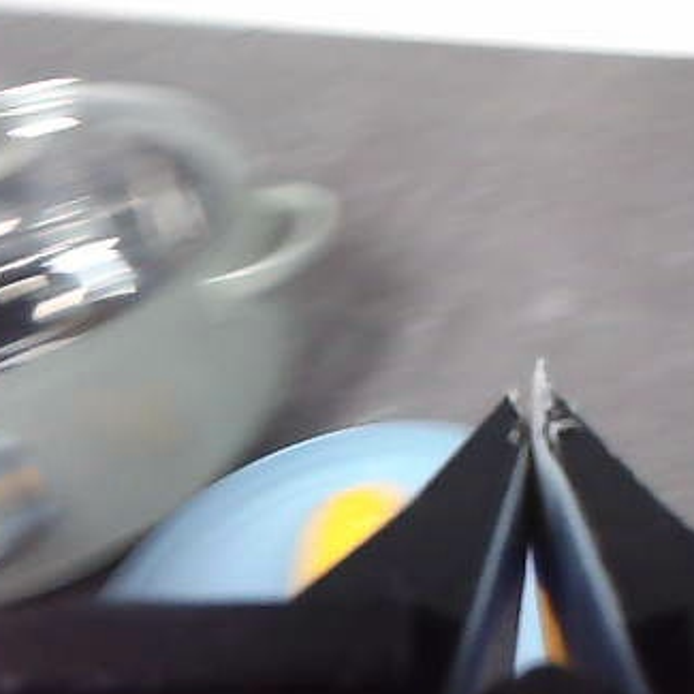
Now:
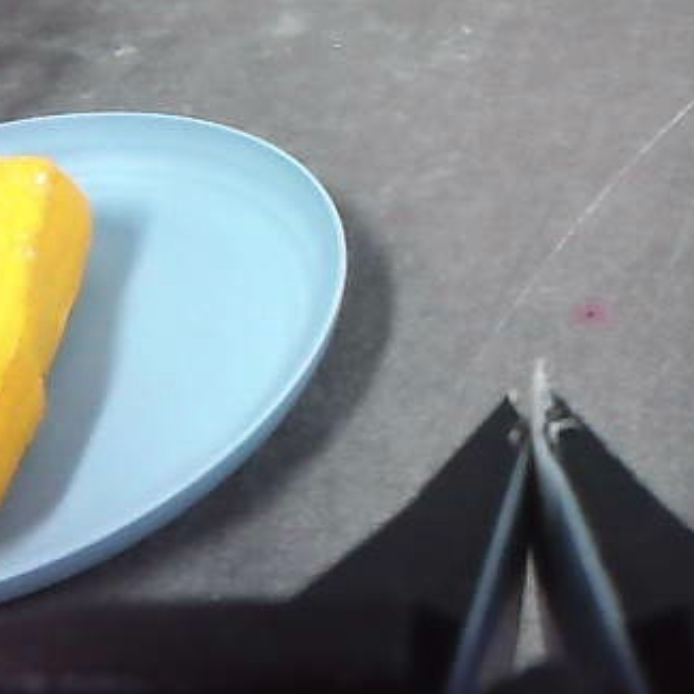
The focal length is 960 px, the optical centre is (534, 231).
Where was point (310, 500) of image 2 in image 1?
out of view
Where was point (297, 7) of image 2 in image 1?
[556, 288]
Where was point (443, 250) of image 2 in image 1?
hidden
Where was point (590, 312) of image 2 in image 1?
out of view
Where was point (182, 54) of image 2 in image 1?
[465, 335]
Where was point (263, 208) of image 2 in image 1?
hidden
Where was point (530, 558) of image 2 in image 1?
on the gripper
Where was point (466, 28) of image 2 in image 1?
out of view
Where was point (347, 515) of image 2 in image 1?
out of view
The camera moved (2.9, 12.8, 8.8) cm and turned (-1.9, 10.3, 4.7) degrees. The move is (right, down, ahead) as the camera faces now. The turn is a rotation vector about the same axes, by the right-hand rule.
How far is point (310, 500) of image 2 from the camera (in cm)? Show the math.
Match in image 1: out of view, so can't triangulate
Estimated depth ≈ 24.9 cm
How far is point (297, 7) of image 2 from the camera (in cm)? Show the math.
Match in image 1: (556, 288)
Lens distortion: small
Corrected for the turn = (556, 288) rotated by (1.9, -10.3, -4.7) degrees = (386, 262)
Disparity in y = 262 − 7 = 255 px
Pixels from centre = 262 − 231 = 31 px
Depth = (focal length × move down − pixels from centre × move ahead) ÷ disparity = (960 × 12.8 − 31 × 8.8) ÷ 255 = (12288 − 272.8) ÷ 255 = 12015.2 ÷ 255 = 47.1 cm
